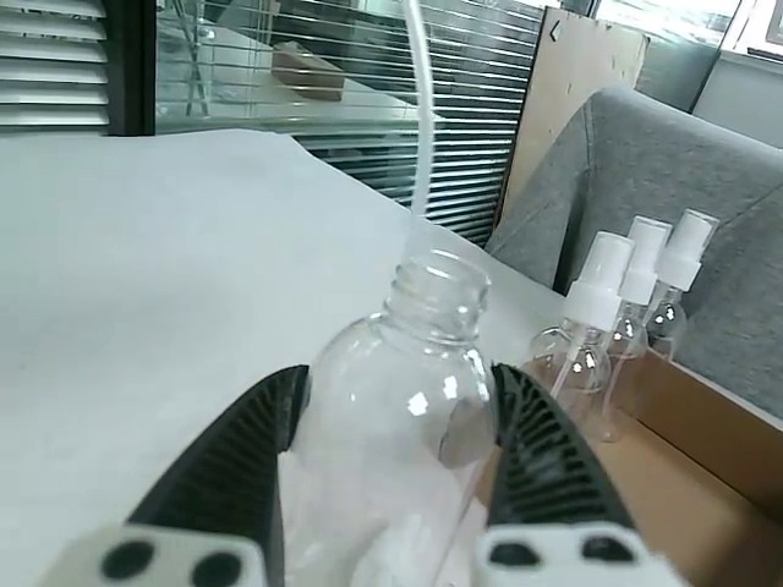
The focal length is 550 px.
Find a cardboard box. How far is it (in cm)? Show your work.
Location: (694, 470)
Edge pixels: (665, 552), (752, 410)
Apparent size = √((752 − 665)² + (552 − 410)²) = 167 px
Real size ≈ 10.4 cm
Distance = focal length × real size ÷ apparent size = 550 × 10.4 ÷ 167 = 34.3 cm
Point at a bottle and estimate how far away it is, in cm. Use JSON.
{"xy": [395, 439], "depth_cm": 12.6}
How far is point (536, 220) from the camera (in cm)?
58.4
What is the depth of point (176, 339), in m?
0.346
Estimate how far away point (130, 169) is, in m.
0.546
